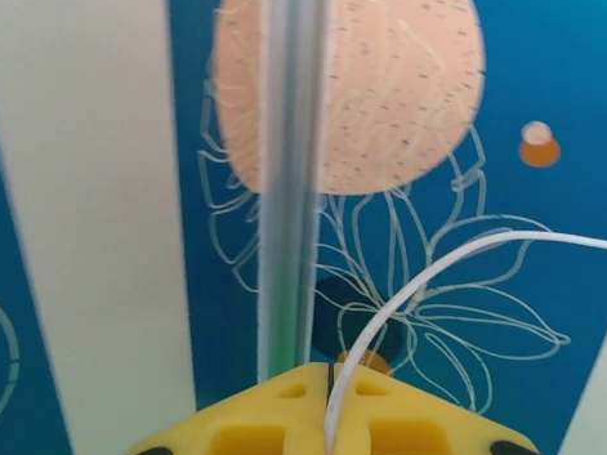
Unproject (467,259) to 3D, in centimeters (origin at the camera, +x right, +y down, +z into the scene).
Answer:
(13.4, 2.6, 41.0)

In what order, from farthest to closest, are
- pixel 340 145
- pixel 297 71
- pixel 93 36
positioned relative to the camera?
1. pixel 340 145
2. pixel 297 71
3. pixel 93 36

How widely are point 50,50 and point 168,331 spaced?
0.198m

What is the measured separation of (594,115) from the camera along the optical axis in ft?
1.054

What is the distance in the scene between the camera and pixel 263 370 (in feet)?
1.693

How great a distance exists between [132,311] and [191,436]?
0.252 meters

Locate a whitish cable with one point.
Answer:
(583,239)

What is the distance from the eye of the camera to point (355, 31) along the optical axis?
14.32 inches

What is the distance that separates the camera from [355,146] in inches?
15.96

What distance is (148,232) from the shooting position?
301 millimetres

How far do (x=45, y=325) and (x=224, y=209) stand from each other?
0.153 m

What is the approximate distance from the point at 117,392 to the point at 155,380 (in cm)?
3.8

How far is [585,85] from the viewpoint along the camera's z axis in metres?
0.316

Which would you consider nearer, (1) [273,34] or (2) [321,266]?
(1) [273,34]

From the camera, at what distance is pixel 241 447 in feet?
0.244

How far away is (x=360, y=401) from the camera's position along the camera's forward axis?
77 mm

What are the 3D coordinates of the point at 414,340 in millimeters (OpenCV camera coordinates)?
(102, 104, 468)

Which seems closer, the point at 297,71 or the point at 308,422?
the point at 308,422
